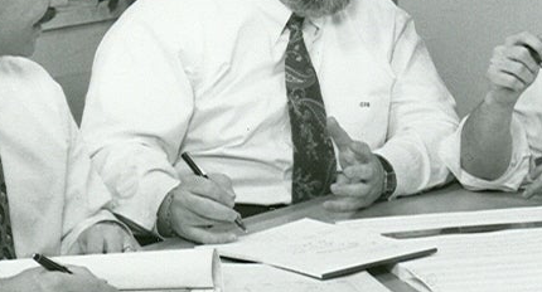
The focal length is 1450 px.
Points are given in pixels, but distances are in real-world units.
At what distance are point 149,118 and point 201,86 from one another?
0.58 feet

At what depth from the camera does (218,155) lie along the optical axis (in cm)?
310

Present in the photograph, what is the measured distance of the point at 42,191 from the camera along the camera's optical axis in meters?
2.48

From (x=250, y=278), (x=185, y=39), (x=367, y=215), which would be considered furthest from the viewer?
(x=185, y=39)

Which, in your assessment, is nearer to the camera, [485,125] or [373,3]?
[485,125]

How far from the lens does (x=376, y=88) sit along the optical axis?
3197mm

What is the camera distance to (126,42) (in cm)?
308

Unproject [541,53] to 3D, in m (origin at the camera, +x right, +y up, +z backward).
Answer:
(0.50, 0.17, -2.69)

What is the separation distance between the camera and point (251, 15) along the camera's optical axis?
10.4 feet

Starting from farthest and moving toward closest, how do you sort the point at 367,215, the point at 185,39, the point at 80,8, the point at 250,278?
the point at 80,8 > the point at 185,39 > the point at 367,215 > the point at 250,278

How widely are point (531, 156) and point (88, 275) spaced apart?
131cm

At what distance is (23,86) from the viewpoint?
249cm

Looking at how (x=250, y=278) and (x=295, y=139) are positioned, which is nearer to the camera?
(x=250, y=278)

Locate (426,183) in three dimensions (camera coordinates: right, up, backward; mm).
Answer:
(312, -74, -2906)

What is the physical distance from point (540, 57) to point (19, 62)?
0.95 m

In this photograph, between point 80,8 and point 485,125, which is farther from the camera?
point 80,8

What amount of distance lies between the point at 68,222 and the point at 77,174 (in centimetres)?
9

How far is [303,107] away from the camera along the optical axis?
3102 millimetres

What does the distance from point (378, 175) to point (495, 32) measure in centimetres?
144

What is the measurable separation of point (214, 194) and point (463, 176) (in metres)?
0.67

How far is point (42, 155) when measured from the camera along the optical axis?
248 cm

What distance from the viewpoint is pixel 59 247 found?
2.52m

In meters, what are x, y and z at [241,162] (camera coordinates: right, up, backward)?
(-0.06, -0.04, -3.11)
